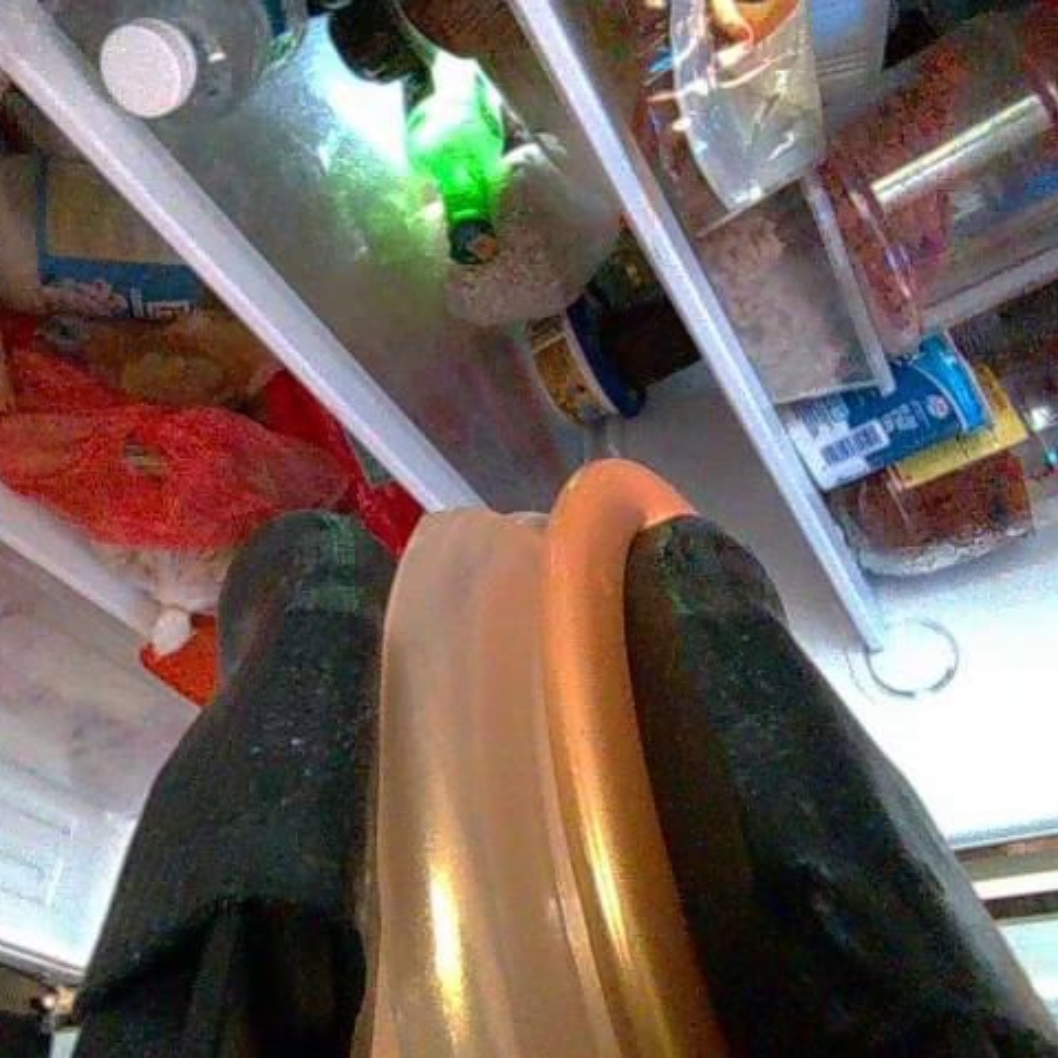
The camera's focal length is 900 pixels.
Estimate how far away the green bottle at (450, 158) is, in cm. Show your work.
Actual size ~ 6.2 cm
Edge pixels: (411, 161), (502, 156)
Size in the image = sqrt((502 - 411)**2 + (161 - 156)**2) = 91 px
Depth = focal length * actual size / size in the image = 900 * 6.2 / 91 = 61.3 cm
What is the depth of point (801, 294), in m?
0.339
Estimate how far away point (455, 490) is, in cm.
45.3
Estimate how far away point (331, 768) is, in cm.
6.3
